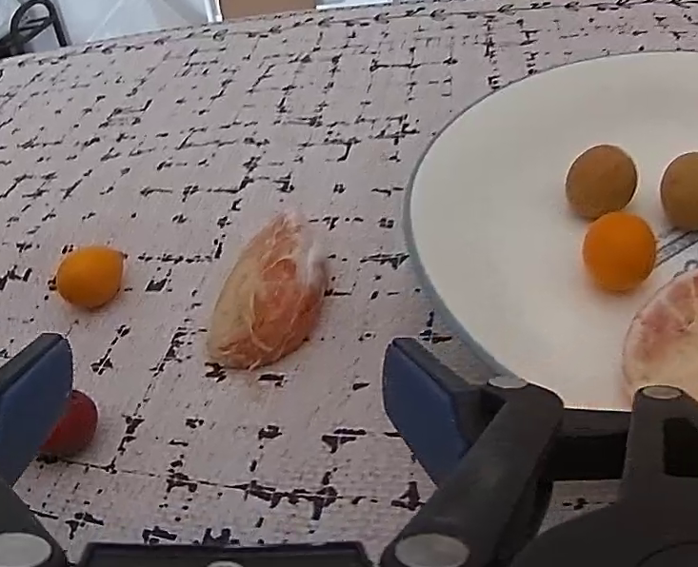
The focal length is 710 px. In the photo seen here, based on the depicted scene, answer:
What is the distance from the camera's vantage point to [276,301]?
0.725 ft

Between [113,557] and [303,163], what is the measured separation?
26.2cm

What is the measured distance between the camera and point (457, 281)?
0.645ft

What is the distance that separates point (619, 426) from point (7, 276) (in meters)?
0.257

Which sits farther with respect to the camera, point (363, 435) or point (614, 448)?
point (363, 435)

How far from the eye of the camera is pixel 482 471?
0.254 ft

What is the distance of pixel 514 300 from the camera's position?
216mm

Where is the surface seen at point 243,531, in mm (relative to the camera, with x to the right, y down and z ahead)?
(-25, 65, 177)

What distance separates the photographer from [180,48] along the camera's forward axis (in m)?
0.463

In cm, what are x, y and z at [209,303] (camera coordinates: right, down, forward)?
(-4.9, 0.8, 25.1)

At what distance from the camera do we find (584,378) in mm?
192

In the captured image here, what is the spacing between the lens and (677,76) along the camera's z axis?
262mm

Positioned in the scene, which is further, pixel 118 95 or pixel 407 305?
pixel 118 95

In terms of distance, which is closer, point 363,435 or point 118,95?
point 363,435

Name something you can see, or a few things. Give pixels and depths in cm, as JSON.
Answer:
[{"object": "white plate", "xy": [482, 139], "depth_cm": 24.9}]

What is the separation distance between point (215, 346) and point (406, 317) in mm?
61

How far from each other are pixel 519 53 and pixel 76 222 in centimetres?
24.1

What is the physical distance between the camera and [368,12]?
45.5 centimetres
